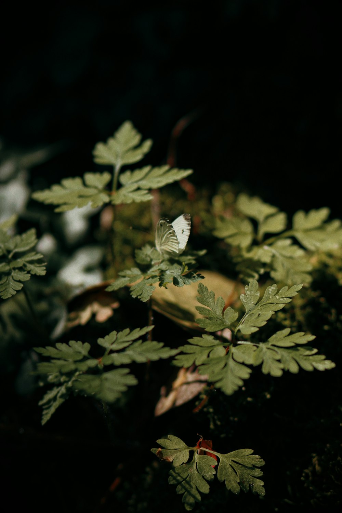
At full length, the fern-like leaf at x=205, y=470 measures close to 53 mm.
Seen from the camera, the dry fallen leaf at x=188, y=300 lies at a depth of 287 mm.
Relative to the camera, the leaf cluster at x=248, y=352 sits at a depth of 200 mm.
